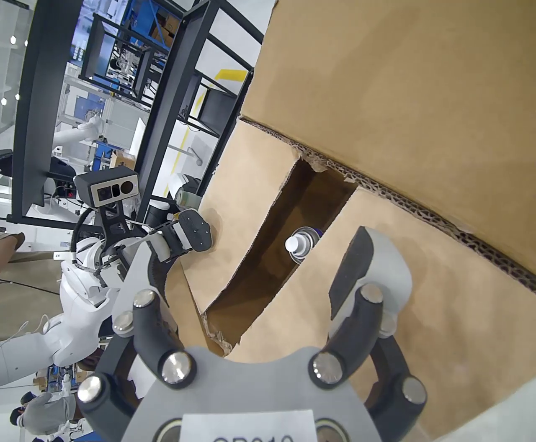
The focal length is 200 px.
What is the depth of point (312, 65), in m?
0.152
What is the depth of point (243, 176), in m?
0.220
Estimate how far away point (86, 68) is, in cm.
101.5
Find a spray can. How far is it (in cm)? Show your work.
Position in the image: (304, 238)
Opposite edges: (290, 255), (312, 228)
Size in the image = √((312 − 290)² + (255 − 228)²) = 35 px
True size ≈ 3.8 cm
Depth = focal length × true size / size in the image = 200 × 3.8 / 35 = 21.7 cm
